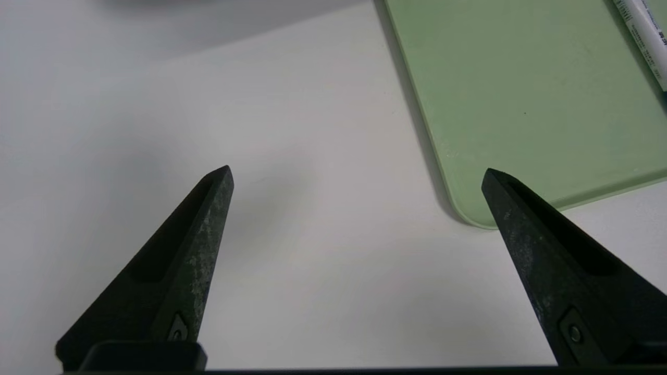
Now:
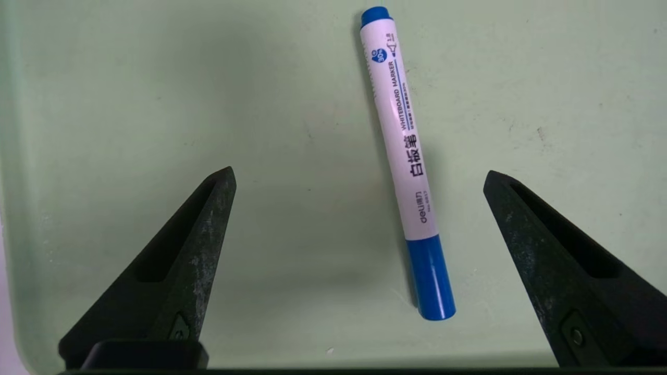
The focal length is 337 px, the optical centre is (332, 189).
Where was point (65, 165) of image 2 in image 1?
[442, 95]
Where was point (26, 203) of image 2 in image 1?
[420, 122]
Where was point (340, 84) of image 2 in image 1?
[597, 21]
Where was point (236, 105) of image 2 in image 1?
[540, 42]
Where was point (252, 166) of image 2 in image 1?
[558, 74]
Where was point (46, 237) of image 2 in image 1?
[437, 140]
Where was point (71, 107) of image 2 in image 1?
[438, 61]
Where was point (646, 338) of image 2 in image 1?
on the gripper
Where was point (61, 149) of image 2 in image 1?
[437, 86]
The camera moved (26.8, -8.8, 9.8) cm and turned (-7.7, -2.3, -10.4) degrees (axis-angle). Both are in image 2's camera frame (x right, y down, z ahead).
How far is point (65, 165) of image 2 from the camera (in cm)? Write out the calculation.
Same point in image 1: (442, 95)
Lens distortion: small
Without the rotation = (442, 95) rotated by (7.7, 2.3, 10.4) degrees = (483, 67)
Parallax in x = 483 - 65 = 418 px
Pixels from centre = 483 - 332 = 151 px
Depth = (focal length × move right - pixels from centre × move ahead) / parallax = (337 × 26.8 - 151 × 9.8) / 418 = (9031.6 - 1479.8) / 418 = 7551.8 / 418 = 18.1 cm
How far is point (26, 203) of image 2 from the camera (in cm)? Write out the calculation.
Same point in image 1: (420, 122)
Lens distortion: small
Without the rotation = (420, 122) rotated by (7.7, 2.3, 10.4) degrees = (453, 92)
Parallax in x = 453 - 26 = 427 px
Pixels from centre = 453 - 332 = 121 px
Depth = (focal length × move right - pixels from centre × move ahead) / parallax = (337 × 26.8 - 121 × 9.8) / 427 = (9031.6 - 1185.8) / 427 = 7845.8 / 427 = 18.4 cm
